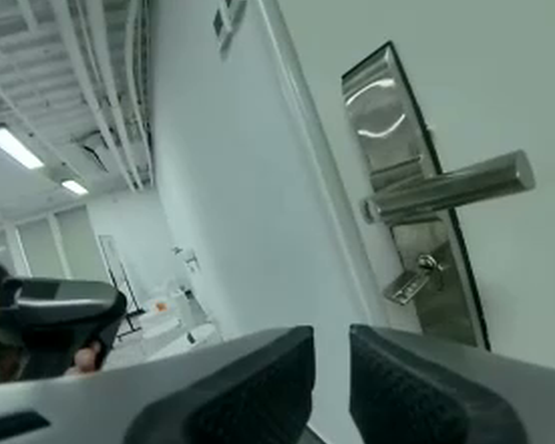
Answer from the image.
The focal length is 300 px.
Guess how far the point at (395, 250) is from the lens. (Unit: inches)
around 12.0 inches
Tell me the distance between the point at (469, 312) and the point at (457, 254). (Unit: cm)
around 6.0 centimeters
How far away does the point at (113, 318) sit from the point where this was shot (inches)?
around 8.4 inches
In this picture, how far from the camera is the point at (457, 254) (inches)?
around 9.4 inches
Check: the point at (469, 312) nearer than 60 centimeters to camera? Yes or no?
yes
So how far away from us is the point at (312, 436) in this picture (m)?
around 1.243 meters
